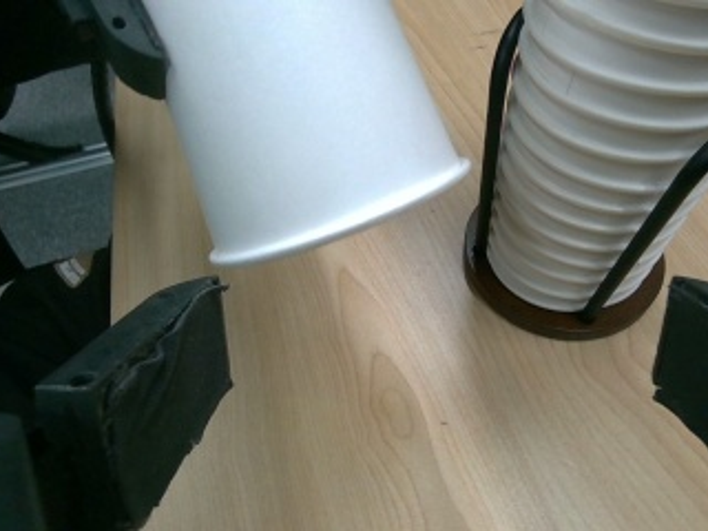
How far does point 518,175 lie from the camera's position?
19.2 cm

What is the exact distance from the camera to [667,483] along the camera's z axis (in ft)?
0.626

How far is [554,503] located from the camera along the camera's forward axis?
19.3cm

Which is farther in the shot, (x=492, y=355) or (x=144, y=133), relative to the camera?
(x=144, y=133)

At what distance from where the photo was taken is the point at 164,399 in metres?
0.070

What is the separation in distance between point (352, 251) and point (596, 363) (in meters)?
0.144

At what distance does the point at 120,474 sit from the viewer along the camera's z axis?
2.40 inches

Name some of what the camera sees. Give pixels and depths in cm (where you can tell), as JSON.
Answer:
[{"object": "cup", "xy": [295, 113], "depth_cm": 11.2}, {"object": "black wire holder", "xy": [558, 317]}]

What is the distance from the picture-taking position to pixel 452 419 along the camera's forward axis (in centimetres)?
21.9

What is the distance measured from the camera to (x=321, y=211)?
114mm

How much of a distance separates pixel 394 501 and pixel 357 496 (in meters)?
0.016

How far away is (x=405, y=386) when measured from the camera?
0.757ft

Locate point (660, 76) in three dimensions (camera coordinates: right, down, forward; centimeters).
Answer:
(8.6, -5.3, 12.6)

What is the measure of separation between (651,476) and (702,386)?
0.157 metres

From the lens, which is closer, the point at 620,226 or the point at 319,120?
the point at 319,120

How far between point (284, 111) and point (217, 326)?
5.3 cm

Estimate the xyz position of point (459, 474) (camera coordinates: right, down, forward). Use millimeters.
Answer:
(46, 90, 204)
